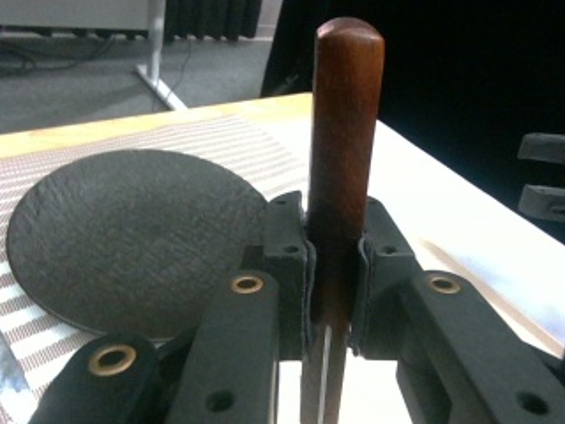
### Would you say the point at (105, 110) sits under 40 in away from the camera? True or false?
False

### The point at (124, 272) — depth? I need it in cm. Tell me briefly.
Relative to the camera, the point at (124, 272) sits at a depth of 28.7 cm.

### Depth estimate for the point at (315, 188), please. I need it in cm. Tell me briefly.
The camera sees the point at (315, 188) at a depth of 8.3 cm.

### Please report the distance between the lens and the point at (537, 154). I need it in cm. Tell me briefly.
Looking through the camera, the point at (537, 154) is about 34.9 cm away.

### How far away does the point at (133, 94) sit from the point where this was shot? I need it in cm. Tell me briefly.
The range from the camera to the point at (133, 94) is 170.2 cm.

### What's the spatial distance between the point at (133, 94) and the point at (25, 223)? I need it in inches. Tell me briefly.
The point at (133, 94) and the point at (25, 223) are 62.6 in apart.

